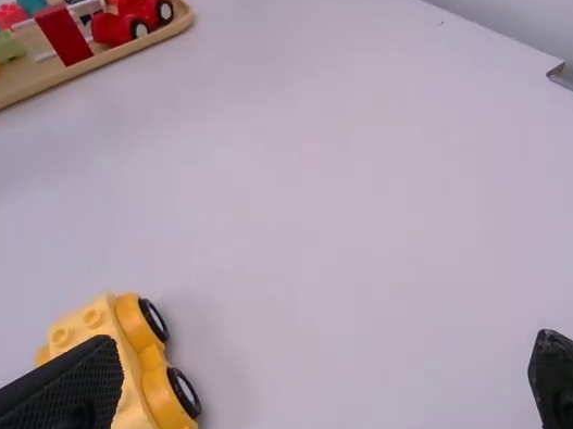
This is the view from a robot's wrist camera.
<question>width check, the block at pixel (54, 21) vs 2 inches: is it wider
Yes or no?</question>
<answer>No.</answer>
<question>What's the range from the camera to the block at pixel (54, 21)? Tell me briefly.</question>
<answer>The estimated depth of the block at pixel (54, 21) from the camera is 16.5 inches.</answer>
